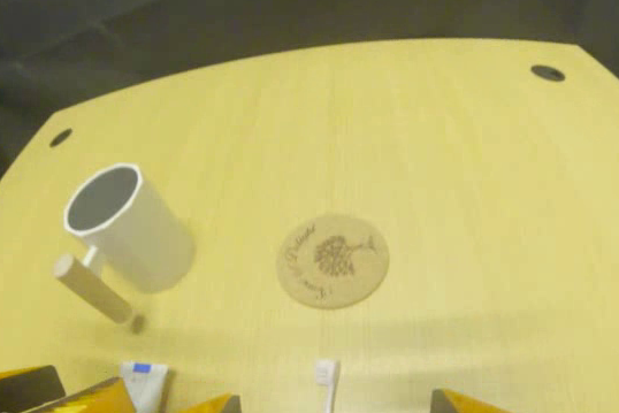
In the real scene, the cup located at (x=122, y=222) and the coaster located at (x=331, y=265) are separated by 172 mm, point to point.
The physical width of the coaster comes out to 95 mm.
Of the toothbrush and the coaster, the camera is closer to the toothbrush.
